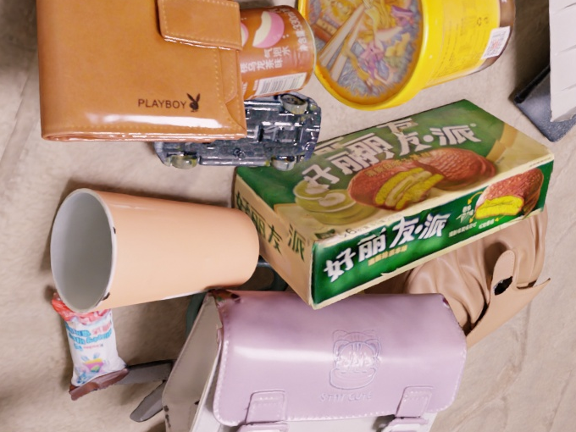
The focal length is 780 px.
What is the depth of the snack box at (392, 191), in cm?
62.0
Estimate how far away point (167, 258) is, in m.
0.49
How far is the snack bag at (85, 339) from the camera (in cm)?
55.9
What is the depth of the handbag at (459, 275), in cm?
74.0
